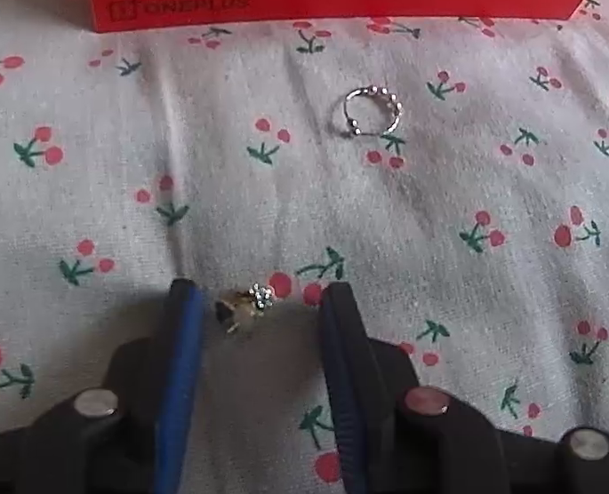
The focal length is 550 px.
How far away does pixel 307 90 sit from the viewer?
0.482 ft

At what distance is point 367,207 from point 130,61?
7.5 centimetres

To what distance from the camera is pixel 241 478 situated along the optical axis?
105mm

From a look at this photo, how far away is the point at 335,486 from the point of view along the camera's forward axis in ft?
0.35

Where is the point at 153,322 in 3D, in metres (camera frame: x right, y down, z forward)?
(-0.032, 0.017, 0.115)

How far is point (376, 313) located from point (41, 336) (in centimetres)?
7.5

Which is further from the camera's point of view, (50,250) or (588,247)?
(588,247)

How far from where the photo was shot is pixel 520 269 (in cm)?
13.7

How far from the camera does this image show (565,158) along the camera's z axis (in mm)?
153

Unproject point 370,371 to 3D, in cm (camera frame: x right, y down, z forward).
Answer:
(1.1, 2.1, 9.1)

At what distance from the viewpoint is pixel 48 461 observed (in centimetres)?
6.5

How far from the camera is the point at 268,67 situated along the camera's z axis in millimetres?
147

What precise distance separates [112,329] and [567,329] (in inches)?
4.43

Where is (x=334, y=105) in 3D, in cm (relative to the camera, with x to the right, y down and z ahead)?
(0.9, -3.9, 14.7)

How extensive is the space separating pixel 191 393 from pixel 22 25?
11.4cm

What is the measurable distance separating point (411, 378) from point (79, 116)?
0.10 meters

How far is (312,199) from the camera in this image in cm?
13.4

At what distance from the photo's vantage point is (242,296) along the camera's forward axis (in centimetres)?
12.1

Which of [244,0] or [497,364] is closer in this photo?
[497,364]

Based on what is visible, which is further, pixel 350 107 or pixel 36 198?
pixel 350 107

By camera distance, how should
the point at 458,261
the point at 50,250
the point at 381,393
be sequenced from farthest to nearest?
1. the point at 458,261
2. the point at 50,250
3. the point at 381,393

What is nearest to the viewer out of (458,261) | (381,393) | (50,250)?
(381,393)
